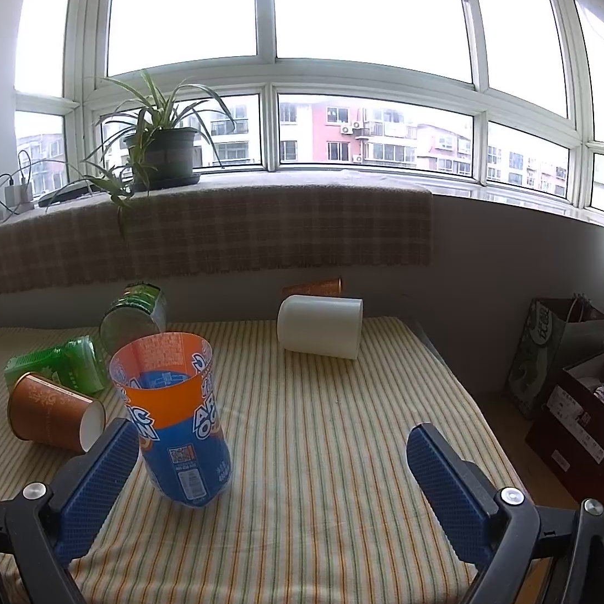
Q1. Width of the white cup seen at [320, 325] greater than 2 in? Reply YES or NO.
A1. YES

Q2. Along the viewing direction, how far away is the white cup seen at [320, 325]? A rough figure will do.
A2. 39 cm

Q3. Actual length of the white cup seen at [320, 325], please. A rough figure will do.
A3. 10 cm

